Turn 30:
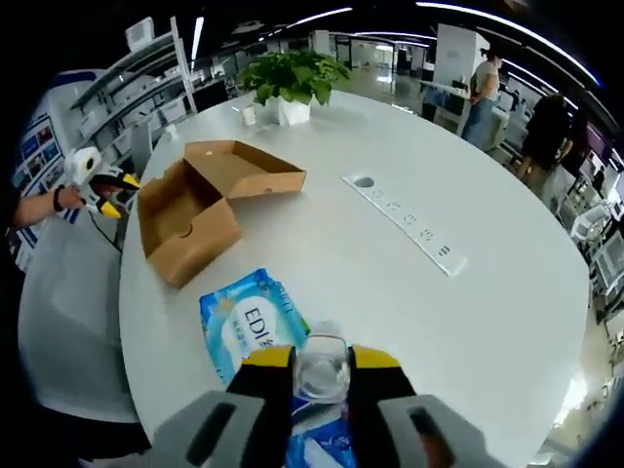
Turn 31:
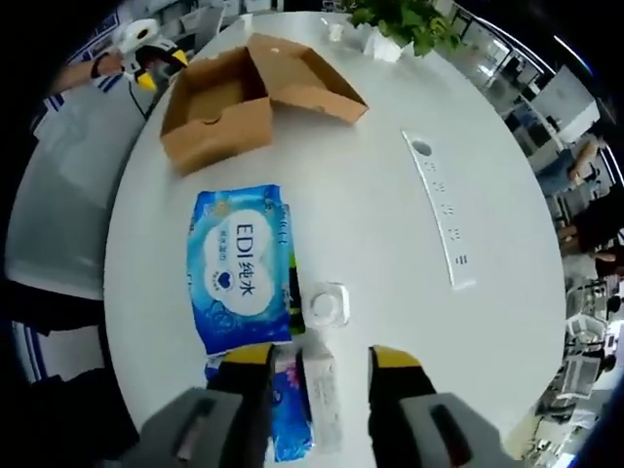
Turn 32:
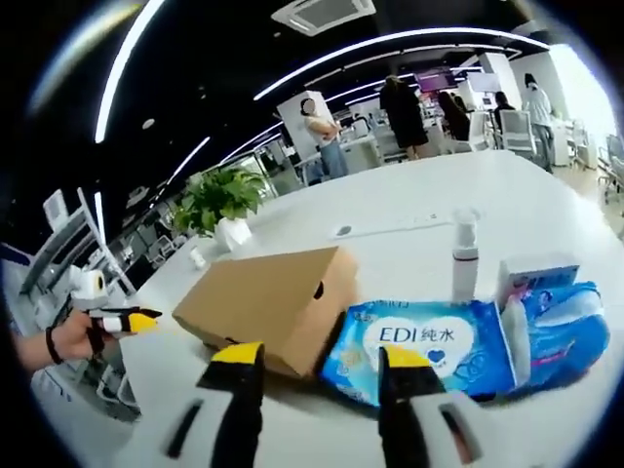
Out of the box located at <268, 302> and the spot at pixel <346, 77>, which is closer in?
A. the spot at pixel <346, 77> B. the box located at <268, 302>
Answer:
B
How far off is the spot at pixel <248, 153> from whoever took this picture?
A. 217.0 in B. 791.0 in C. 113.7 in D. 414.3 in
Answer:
A
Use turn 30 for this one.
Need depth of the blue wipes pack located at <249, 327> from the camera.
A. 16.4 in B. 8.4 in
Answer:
B
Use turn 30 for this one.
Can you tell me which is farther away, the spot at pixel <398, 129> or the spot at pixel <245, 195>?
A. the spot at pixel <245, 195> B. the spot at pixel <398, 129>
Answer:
B
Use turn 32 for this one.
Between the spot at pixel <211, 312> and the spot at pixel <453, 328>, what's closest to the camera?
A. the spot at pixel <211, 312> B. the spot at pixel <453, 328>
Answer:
B
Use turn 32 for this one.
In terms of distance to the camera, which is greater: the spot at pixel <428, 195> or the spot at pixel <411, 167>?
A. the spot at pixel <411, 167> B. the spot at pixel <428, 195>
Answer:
A
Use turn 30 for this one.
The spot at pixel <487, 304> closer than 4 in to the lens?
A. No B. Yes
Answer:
A
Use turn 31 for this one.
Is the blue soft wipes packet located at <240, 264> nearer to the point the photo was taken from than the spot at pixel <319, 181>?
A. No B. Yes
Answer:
B
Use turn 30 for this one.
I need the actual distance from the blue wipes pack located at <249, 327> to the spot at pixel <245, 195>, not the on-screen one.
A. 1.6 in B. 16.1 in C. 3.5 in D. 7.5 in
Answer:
D
